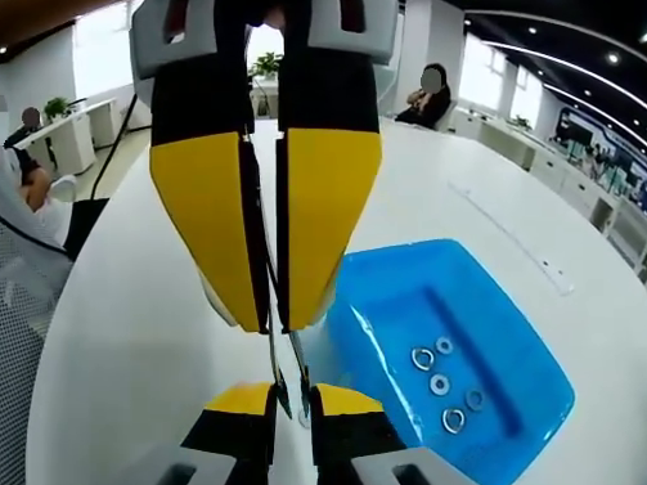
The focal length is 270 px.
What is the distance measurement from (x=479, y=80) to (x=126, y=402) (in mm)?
5698

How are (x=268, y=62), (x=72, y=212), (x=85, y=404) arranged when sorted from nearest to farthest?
1. (x=85, y=404)
2. (x=72, y=212)
3. (x=268, y=62)

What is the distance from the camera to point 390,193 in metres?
0.395

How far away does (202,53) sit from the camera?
5.1 cm

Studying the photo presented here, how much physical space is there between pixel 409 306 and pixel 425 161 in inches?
17.44

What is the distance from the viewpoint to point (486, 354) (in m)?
0.173

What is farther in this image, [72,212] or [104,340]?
[72,212]

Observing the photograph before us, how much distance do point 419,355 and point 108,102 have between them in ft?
14.376

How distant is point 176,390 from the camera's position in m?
0.135

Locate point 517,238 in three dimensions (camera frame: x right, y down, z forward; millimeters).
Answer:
(305, -12, 348)

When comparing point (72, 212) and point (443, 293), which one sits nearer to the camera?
point (443, 293)

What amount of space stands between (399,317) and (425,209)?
0.213 metres

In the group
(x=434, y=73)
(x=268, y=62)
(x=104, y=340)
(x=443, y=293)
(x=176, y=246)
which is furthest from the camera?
(x=268, y=62)

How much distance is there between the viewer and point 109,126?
2774 millimetres

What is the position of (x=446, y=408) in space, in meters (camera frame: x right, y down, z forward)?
(0.086, 0.108, 0.145)

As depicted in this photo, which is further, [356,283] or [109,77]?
[109,77]

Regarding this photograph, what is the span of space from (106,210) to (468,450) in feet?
1.552

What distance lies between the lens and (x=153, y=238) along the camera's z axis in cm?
25.3

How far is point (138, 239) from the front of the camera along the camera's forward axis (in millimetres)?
249

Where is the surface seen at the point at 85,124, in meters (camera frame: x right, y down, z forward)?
(-2.809, -1.542, 2.118)

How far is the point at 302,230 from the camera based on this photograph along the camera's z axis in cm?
6.1

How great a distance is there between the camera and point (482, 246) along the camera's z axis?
314 mm

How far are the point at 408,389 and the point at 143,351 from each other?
18.7 cm
